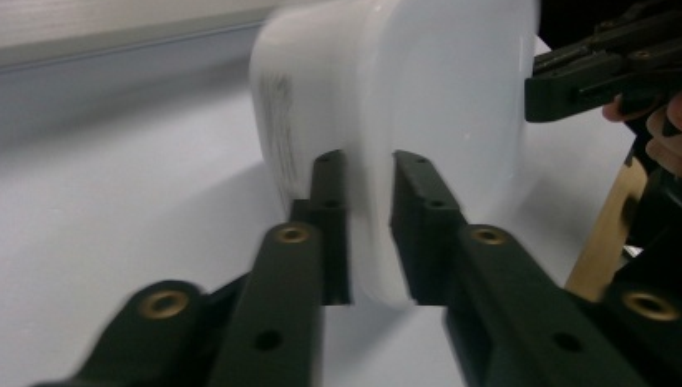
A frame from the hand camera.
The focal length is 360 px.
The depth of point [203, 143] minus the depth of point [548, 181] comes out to -11.0 cm.
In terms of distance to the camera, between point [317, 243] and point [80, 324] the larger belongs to point [80, 324].
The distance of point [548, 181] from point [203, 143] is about 26.3 cm.
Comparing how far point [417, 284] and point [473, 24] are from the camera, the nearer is point [417, 284].
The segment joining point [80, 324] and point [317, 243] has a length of 10.9 cm.
